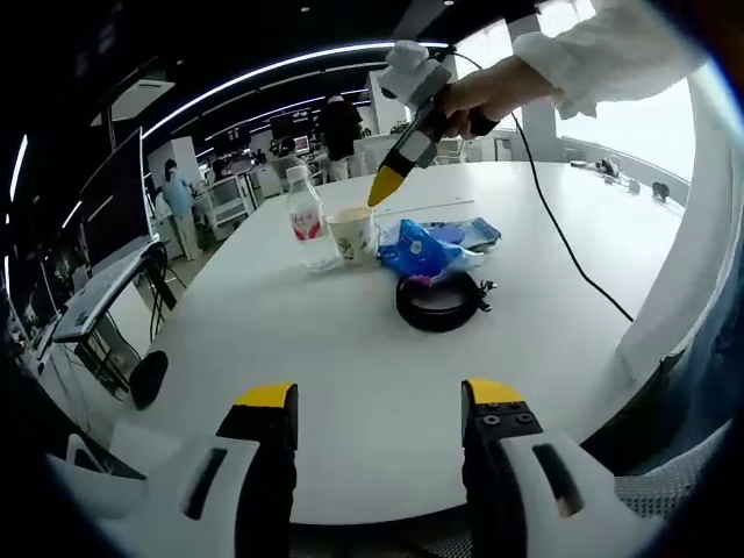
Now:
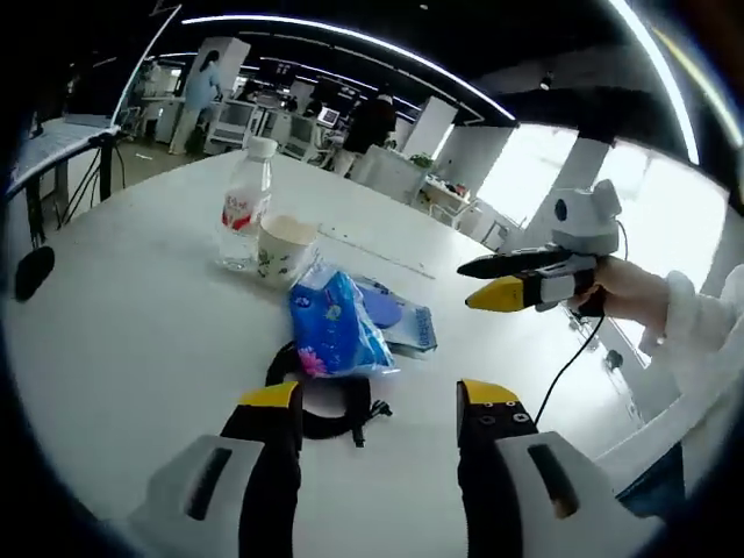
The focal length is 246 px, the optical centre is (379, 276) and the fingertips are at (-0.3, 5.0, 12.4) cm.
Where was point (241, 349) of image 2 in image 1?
[367, 307]
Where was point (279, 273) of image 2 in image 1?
[362, 248]
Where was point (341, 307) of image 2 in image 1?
[419, 240]
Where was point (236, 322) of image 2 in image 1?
[352, 295]
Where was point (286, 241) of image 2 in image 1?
[355, 220]
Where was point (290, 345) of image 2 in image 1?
[400, 284]
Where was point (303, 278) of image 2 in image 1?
[380, 242]
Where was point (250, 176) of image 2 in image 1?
[302, 193]
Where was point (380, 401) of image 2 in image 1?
[484, 281]
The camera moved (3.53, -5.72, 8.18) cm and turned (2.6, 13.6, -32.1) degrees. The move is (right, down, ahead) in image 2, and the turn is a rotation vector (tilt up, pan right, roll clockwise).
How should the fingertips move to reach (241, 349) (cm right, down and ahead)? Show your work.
In image 1: (367, 307)
Lens distortion: too large to triangulate
Depth ~ 21.5 cm
Right of the camera ~ -14.2 cm
Down from the camera ~ 7.5 cm
From the fingertips = (right, down, depth) - fingertips = (-14.2, 7.5, 21.5) - (-0.3, 5.0, 12.4) = (-13.9, 2.5, 9.1) cm
Between the fingers? no
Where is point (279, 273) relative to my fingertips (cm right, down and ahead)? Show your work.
In image 1: (362, 248)
Lens distortion: too large to triangulate
Depth ~ 29.1 cm
Right of the camera ~ -12.5 cm
Down from the camera ~ -0.3 cm
From the fingertips = (right, down, depth) - fingertips = (-12.5, -0.3, 29.1) - (-0.3, 5.0, 12.4) = (-12.2, -5.3, 16.7) cm
Between the fingers? no
